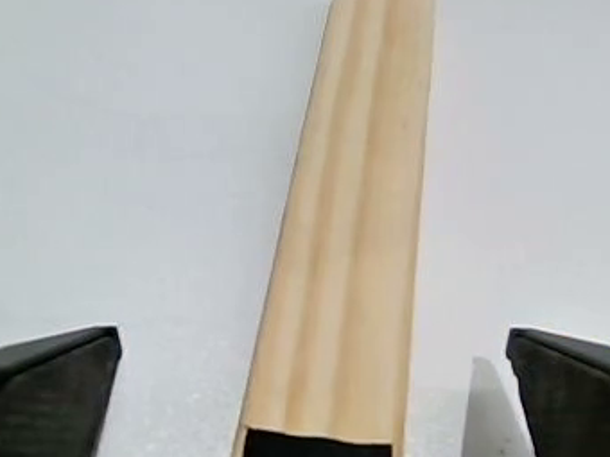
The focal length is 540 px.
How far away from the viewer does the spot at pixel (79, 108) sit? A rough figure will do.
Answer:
0.14 m
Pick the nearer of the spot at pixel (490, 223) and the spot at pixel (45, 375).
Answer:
the spot at pixel (45, 375)
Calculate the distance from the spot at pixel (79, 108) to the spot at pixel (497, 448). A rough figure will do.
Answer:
0.13 m
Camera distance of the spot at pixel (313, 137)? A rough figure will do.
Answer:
0.12 m
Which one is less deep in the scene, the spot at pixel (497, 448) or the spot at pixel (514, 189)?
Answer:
the spot at pixel (497, 448)
